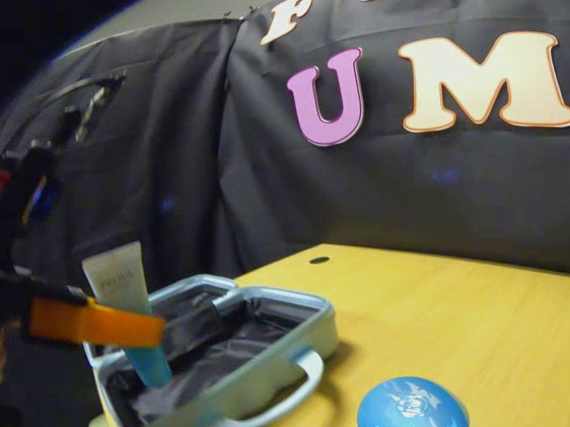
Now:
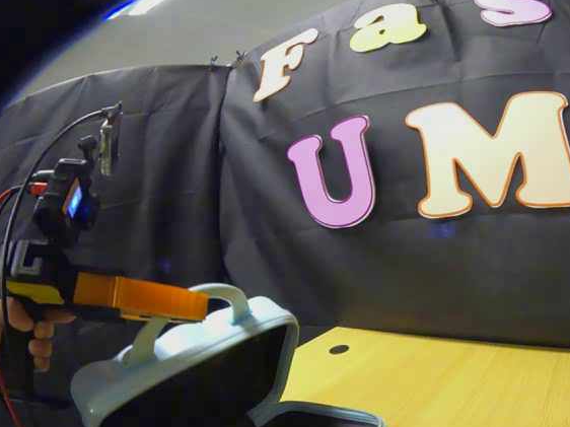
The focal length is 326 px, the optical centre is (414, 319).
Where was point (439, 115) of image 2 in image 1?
[431, 47]
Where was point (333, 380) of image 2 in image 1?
[303, 284]
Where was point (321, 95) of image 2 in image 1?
[322, 35]
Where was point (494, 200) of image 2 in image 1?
[477, 117]
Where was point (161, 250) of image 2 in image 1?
[160, 172]
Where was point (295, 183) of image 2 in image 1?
[292, 108]
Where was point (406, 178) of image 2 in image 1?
[395, 99]
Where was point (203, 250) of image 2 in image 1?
[200, 170]
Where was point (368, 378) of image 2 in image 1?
[338, 283]
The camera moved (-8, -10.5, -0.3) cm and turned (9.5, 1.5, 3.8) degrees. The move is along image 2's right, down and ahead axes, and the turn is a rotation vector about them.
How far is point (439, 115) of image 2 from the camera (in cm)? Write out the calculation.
Same point in image 1: (431, 47)
Lens distortion: too large to triangulate
Estimated depth ≈ 61.4 cm
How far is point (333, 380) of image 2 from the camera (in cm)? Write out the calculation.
Same point in image 1: (303, 284)
Lens distortion: too large to triangulate
Estimated depth ≈ 68.4 cm
